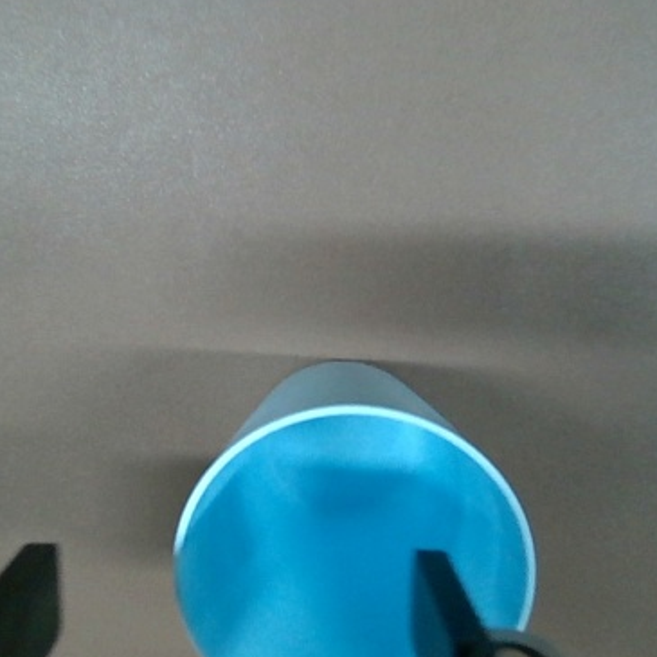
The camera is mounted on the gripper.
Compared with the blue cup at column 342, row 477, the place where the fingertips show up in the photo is lower.
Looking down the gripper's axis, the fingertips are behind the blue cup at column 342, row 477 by 6.4 centimeters.
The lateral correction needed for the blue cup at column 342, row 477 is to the right.
